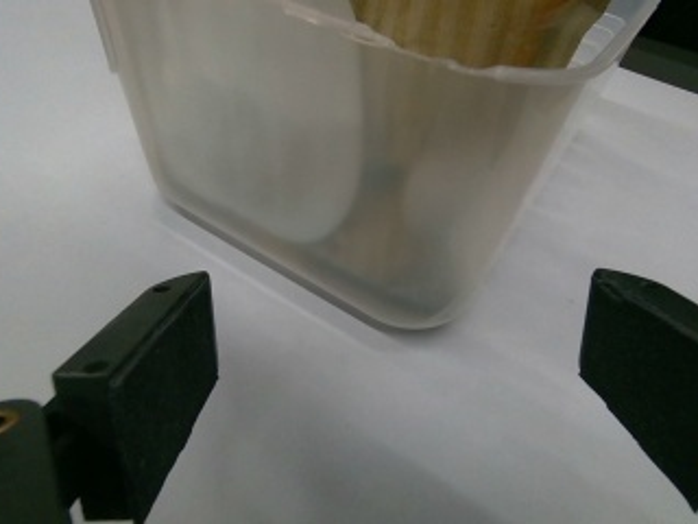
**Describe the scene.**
A translucent plastic container stands on a white surface, with pale and yellowish-brown striped contents partly visible inside. Two black gripper fingers reach in from the lower left and right. A dark area shows at the upper right corner.

**distance camera the spot at pixel (284, 33)**
Its depth is about 4.2 in.

**The spot at pixel (413, 356) vs the spot at pixel (20, 481): how much deeper into the scene is the first?**
About 4.2 in.

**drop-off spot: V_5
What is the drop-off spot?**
V_5

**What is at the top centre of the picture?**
A translucent plastic container

**camera to the tub at (356, 164) distance pls**
Its depth is about 4.7 in.

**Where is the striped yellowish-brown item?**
Inside the translucent container

